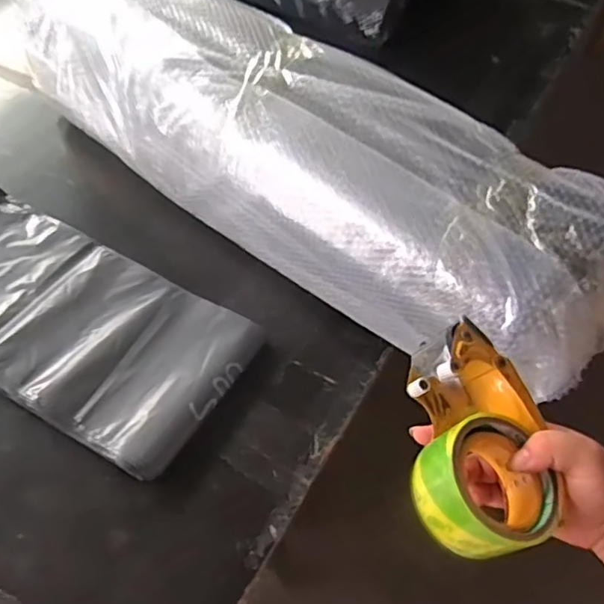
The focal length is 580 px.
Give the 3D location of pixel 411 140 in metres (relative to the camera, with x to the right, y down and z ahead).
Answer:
(0.109, -0.158, 0.593)

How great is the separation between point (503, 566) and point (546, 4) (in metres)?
1.12

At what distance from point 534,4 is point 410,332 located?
3.148ft

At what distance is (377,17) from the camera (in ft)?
3.50

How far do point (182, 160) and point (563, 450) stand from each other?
553 mm

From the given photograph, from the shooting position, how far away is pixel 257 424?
628 millimetres

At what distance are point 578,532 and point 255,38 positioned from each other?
62.7 centimetres

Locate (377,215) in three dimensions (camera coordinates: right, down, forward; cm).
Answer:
(7.4, -8.1, 57.1)

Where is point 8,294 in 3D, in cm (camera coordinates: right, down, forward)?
(-36.1, -0.6, 71.6)

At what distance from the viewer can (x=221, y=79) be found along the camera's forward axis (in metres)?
0.68

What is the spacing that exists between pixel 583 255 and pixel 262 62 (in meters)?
0.41

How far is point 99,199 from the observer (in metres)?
0.99

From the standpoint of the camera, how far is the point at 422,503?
15.24 inches

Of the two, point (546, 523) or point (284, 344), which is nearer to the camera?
point (546, 523)

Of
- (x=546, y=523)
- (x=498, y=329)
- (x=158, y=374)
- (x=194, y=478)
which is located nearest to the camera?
(x=546, y=523)

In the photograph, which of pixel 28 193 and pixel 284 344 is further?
pixel 28 193

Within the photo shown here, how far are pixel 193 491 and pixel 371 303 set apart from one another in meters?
0.27

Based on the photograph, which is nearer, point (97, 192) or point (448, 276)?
point (448, 276)

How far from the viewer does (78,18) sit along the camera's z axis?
0.79 m

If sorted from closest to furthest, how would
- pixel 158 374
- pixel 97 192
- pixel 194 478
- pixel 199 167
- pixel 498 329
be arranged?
pixel 498 329 → pixel 194 478 → pixel 158 374 → pixel 199 167 → pixel 97 192

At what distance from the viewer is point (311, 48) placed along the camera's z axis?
2.293ft

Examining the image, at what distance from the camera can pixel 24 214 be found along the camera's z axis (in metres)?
0.80

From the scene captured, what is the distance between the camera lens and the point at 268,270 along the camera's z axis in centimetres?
74.9
